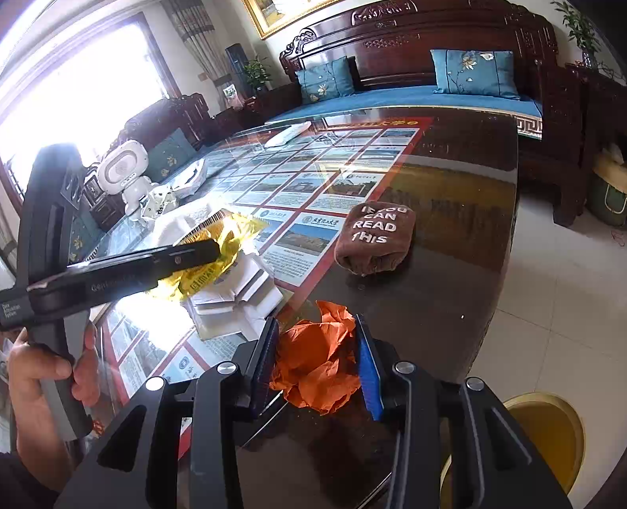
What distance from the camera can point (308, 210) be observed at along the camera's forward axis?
30.5 centimetres

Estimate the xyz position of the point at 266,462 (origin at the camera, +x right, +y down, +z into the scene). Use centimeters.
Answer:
(-3.0, 13.3, 11.1)

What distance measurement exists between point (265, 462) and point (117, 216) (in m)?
1.777

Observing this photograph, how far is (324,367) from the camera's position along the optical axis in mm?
104

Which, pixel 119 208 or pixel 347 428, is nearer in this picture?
pixel 347 428

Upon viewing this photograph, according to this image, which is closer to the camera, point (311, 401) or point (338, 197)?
point (311, 401)

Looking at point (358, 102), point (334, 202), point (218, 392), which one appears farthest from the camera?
point (358, 102)

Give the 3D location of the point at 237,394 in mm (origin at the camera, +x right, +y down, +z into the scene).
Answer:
(-25, 45, 66)

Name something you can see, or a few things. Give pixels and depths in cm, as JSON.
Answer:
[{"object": "crumpled orange paper", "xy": [318, 359], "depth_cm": 10.9}]

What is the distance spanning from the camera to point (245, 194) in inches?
16.65

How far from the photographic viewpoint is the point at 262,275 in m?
0.200

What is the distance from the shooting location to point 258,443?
12.3 cm

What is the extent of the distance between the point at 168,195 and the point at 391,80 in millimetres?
1581

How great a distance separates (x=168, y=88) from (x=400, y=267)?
2.651 metres

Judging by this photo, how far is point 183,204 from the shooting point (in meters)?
0.546

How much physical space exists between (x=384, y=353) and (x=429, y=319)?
3.23 inches

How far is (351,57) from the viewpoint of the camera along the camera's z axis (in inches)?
52.43

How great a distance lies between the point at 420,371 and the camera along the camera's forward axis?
0.071 meters
